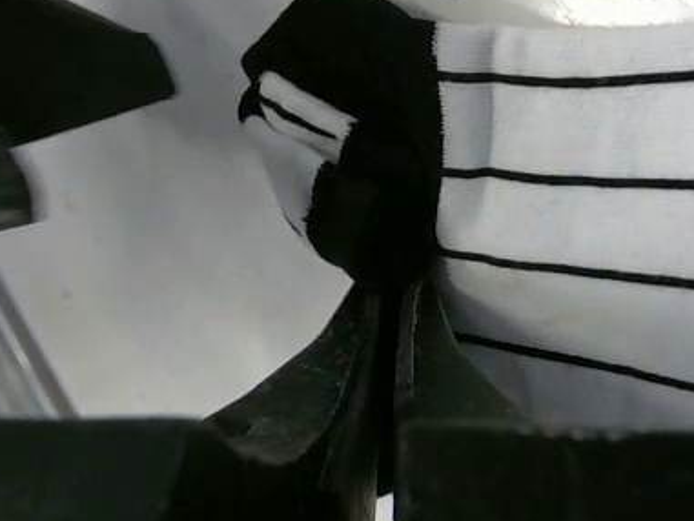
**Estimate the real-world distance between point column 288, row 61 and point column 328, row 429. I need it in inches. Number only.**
3.4

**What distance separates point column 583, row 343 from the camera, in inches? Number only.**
4.7

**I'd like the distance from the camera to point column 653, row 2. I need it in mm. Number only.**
105

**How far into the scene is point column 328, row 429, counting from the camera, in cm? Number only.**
7.5

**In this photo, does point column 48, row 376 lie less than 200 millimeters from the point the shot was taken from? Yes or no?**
No

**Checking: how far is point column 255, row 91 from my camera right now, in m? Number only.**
0.147

